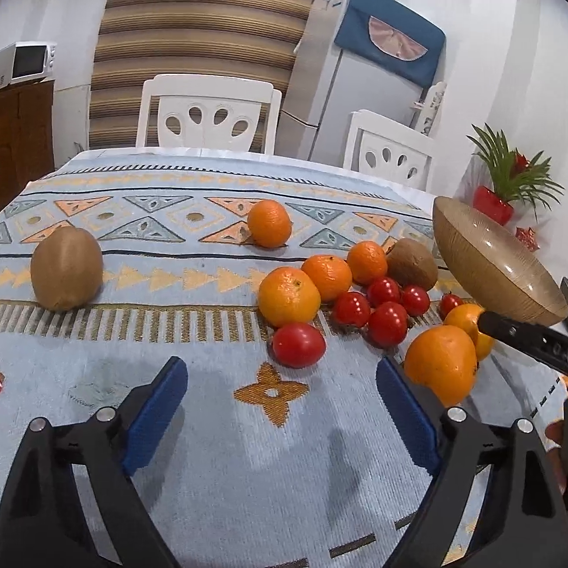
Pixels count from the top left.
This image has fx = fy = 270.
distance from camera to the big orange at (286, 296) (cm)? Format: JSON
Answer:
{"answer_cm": 17.4}
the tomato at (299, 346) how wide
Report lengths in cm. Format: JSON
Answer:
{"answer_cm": 3.2}
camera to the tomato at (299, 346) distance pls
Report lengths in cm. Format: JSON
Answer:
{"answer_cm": 15.4}
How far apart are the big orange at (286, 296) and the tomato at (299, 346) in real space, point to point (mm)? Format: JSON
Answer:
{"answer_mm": 35}
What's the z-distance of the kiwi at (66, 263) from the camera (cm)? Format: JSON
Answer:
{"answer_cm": 12.9}
